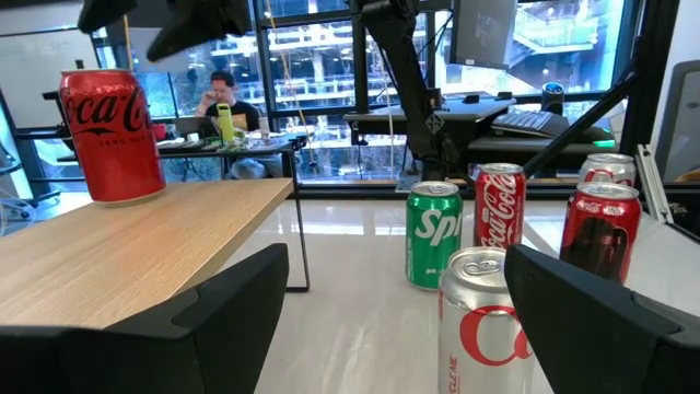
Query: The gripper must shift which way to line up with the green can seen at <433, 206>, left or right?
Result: Right, judging by the image.
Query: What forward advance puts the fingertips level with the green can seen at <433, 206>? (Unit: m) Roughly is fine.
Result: Roughly 0.26 m.
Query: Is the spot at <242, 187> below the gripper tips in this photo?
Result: No.
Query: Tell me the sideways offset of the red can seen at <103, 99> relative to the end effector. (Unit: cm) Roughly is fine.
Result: 22 cm left to line up with the red can seen at <103, 99>.
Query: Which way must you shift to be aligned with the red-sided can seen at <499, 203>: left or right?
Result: My answer: right.
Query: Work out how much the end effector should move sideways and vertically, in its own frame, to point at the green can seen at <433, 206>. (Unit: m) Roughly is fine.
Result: In the gripper's own frame, pointing the fingers straight at the green can seen at <433, 206> calls for a shift of 0.08 m right and 0.08 m down.
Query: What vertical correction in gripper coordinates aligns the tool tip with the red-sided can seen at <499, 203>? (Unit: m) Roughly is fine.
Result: The TCP, moving up or down in the gripper frame to center on the red-sided can seen at <499, 203>, needs to go 0.10 m down.
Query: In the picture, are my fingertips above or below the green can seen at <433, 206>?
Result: In the picture, the fingertips are below the green can seen at <433, 206>.
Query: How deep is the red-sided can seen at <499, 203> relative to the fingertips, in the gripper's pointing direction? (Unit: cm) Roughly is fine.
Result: Looks like 34 cm.
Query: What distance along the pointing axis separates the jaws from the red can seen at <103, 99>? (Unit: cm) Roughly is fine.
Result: 21 cm forward.
